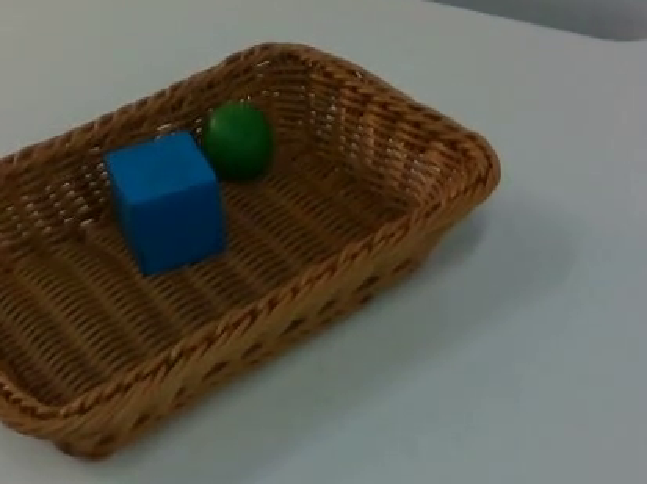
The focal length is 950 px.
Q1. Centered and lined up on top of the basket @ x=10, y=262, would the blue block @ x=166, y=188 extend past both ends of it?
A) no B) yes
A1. A

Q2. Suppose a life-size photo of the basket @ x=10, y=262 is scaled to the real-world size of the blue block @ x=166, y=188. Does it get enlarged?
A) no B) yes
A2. A

